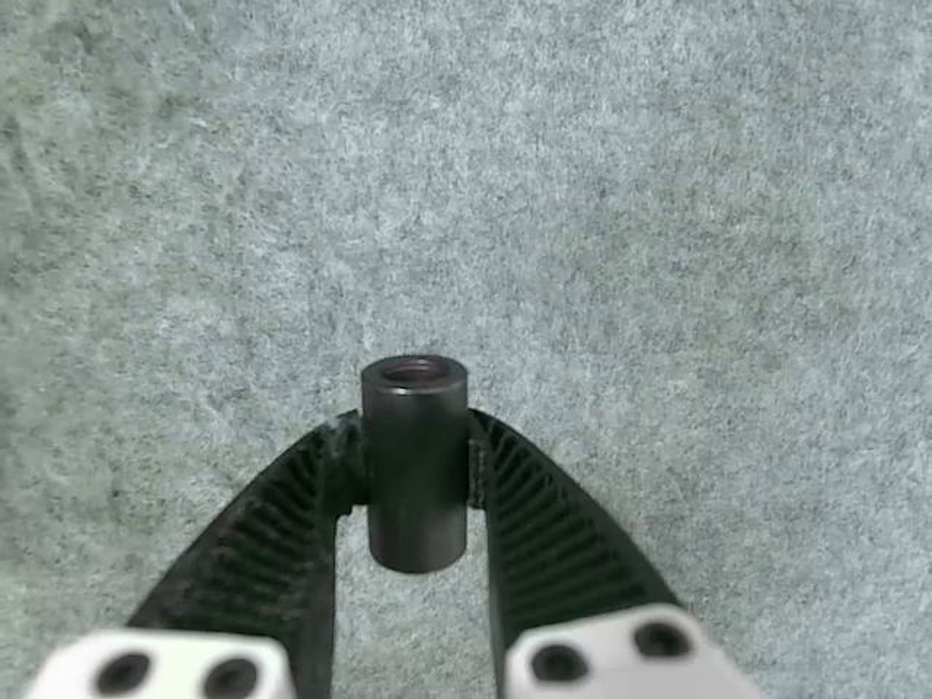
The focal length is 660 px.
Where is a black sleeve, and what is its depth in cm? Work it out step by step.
Pixel: (415, 488)
Edge pixels: (415, 354), (415, 573)
Size in pixels = 573 - 354 = 219 px
Physical size ≈ 4.4 cm
Depth = focal length · physical size / size in pixels = 660 · 4.4 / 219 = 13.3 cm
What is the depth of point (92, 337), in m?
0.19
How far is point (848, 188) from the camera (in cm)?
22.5
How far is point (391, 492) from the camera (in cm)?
12.7
